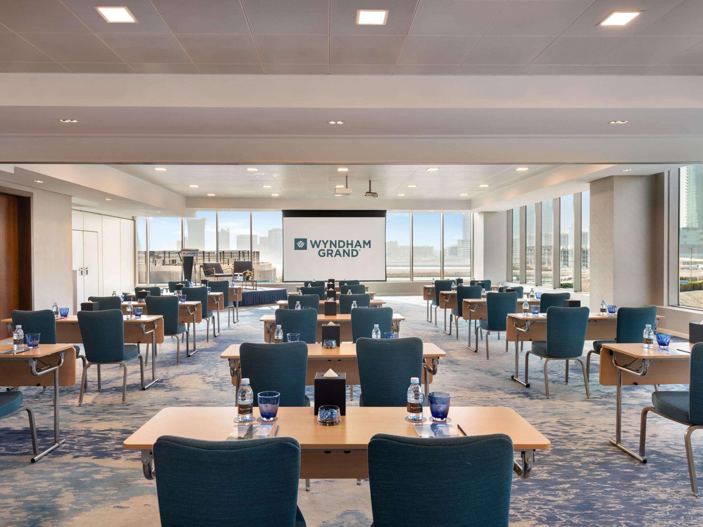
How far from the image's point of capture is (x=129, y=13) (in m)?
3.56

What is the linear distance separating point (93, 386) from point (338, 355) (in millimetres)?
3455

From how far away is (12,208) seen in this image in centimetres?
895

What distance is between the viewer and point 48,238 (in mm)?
9617

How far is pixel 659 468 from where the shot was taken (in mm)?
3485

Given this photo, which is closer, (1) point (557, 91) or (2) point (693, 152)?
(1) point (557, 91)

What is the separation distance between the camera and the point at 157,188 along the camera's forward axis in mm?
12031

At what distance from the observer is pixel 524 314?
6.19 meters

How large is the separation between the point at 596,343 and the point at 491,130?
2.82m

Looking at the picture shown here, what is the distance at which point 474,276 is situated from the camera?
635 inches

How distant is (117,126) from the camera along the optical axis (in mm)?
5415

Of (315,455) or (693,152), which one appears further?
(693,152)

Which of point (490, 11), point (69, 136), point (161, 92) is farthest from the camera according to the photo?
point (69, 136)

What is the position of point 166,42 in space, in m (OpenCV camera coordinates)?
(-1.55, -1.85, 4.05)

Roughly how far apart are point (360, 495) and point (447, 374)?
3.31 m

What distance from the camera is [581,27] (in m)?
3.92

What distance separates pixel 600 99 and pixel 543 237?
31.0ft

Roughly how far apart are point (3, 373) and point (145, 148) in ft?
10.5

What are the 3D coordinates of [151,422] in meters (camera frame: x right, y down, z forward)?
(-0.94, 0.75, 2.26)

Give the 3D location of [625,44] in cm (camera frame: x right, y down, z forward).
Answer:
(234, -187, 424)

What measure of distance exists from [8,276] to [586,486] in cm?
965

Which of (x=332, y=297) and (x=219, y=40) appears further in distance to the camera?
(x=332, y=297)

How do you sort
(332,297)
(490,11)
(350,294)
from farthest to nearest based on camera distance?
(332,297) > (350,294) > (490,11)
